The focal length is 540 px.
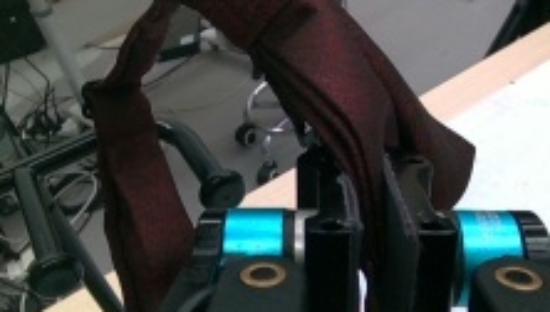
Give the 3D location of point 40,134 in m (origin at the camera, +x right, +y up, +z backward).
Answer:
(-0.774, 0.069, -1.836)

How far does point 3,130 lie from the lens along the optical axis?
1.48 m

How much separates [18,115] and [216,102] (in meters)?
0.79

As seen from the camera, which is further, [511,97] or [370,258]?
[511,97]

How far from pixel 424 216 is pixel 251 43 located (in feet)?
0.13

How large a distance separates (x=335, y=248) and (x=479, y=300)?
0.075 feet

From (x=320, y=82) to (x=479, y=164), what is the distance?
0.35 meters

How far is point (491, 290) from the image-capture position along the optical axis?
0.07m

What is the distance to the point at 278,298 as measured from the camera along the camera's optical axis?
0.218 feet

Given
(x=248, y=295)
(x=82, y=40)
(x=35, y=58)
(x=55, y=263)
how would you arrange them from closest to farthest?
(x=248, y=295) → (x=55, y=263) → (x=82, y=40) → (x=35, y=58)

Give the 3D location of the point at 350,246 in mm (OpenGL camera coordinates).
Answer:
(12, -14, -82)

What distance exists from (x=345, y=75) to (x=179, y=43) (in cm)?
218.5

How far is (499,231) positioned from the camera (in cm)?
8.0

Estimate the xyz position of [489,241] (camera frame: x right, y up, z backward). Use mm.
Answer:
(32, -13, -79)

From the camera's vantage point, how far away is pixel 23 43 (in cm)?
250.5

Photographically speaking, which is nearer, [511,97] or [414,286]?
[414,286]

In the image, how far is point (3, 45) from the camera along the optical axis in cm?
246.7

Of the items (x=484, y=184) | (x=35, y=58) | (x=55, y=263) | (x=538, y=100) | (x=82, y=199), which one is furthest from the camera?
(x=35, y=58)

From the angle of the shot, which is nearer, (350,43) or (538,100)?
(350,43)

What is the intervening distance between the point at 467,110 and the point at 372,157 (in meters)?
0.40

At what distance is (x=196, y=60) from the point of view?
83.63 inches

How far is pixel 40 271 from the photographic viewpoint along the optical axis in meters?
0.14

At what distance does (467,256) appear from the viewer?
79 millimetres
